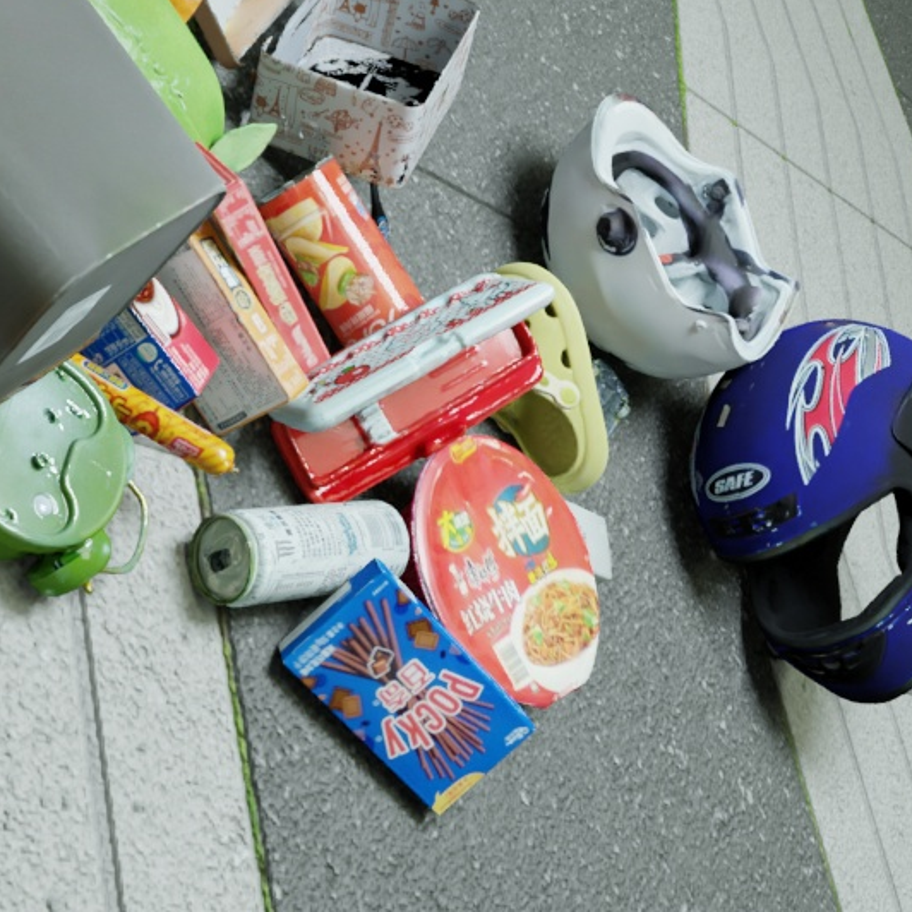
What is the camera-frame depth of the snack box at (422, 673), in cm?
98.9
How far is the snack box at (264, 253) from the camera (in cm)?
101.3
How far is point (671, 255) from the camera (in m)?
1.315
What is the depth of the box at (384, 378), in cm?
104.2
